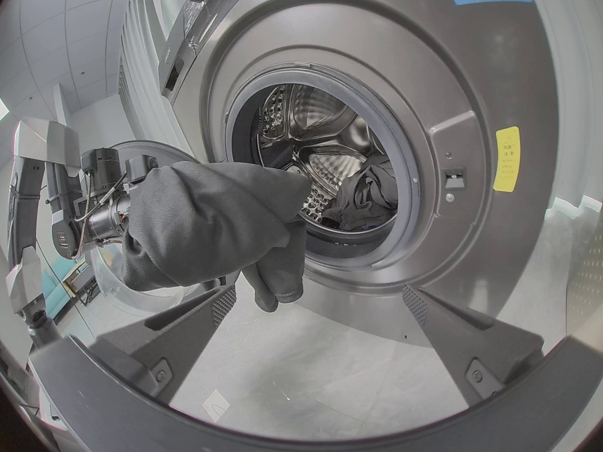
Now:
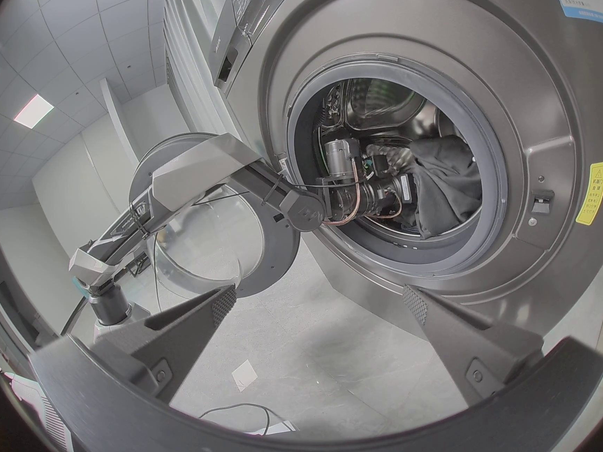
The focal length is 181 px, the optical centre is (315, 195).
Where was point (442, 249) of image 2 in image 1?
[377, 241]
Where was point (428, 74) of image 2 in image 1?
[335, 75]
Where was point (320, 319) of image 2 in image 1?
[277, 331]
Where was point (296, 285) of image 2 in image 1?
[250, 300]
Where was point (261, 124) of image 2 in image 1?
[203, 132]
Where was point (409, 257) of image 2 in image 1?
[350, 254]
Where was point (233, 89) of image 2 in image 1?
[178, 98]
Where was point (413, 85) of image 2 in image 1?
[324, 86]
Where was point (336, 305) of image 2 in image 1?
[291, 315]
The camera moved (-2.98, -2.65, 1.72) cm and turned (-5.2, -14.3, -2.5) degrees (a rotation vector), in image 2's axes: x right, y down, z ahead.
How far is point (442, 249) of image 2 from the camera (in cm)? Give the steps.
Same point in image 1: (377, 241)
Lens distortion: too large to triangulate
Depth by eye ≈ 23.9 cm
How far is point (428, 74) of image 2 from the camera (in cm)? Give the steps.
Same point in image 1: (335, 75)
Lens distortion: too large to triangulate
Depth by eye ≈ 11.2 cm
